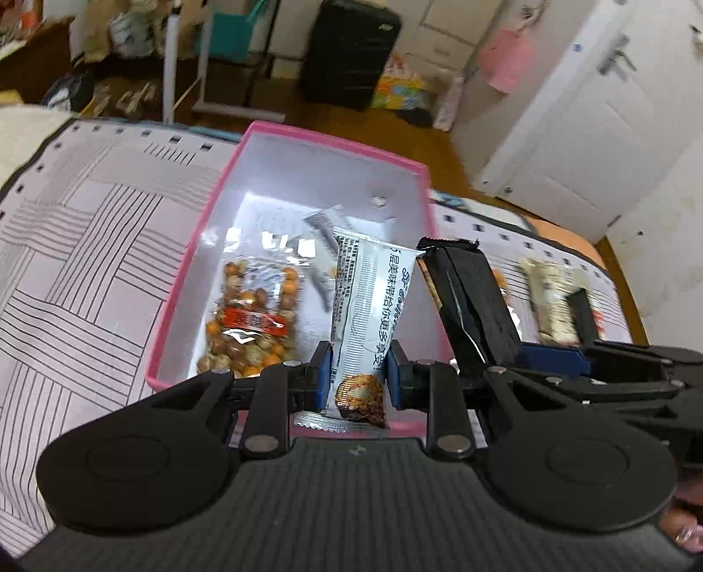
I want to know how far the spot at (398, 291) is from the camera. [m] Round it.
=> 0.14 m.
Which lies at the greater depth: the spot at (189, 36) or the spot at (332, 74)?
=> The spot at (332, 74).
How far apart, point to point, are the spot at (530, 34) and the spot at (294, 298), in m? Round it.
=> 1.48 m.
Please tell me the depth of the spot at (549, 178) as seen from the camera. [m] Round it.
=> 1.30 m.
